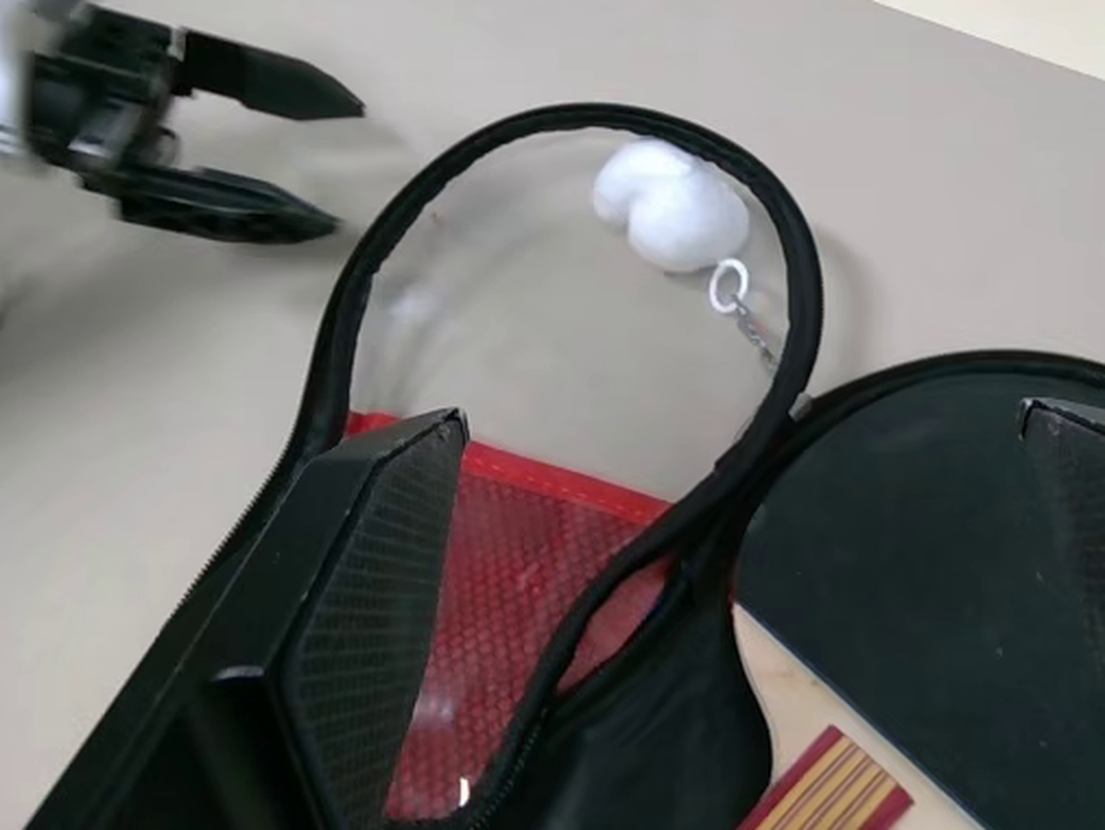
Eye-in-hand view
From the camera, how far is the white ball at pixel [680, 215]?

It's roughly 12.9in from the lens.

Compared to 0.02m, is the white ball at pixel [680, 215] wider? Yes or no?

Yes

